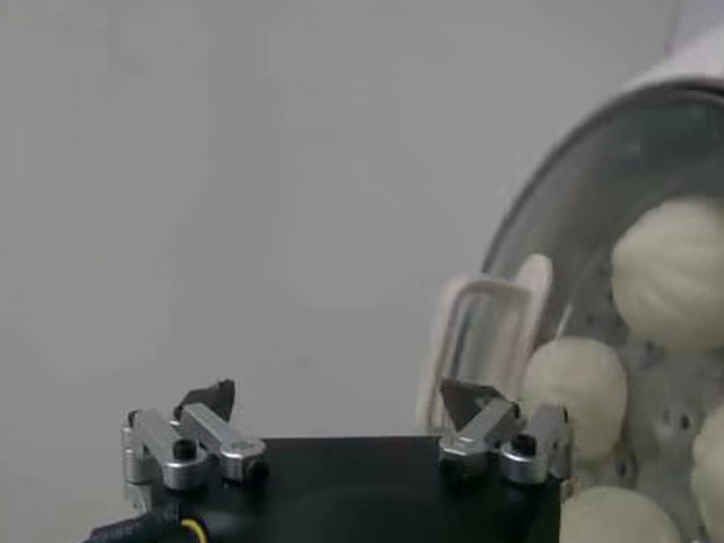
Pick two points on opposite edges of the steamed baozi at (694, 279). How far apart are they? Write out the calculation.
True size ≈ 7.4 cm
Opposite edges: (694, 198), (694, 349)
Size in the image = 349 - 198 = 151 px
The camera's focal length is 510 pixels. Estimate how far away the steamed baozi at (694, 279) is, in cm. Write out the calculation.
Distance from the camera = focal length · true size / size in the image = 510 · 7.4 / 151 = 25.0 cm
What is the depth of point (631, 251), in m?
0.255
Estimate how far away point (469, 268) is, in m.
0.568
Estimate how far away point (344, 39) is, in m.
0.567
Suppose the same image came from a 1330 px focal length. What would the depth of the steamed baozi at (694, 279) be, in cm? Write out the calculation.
Distance from the camera = focal length · true size / size in the image = 1330 · 7.4 / 151 = 65.2 cm
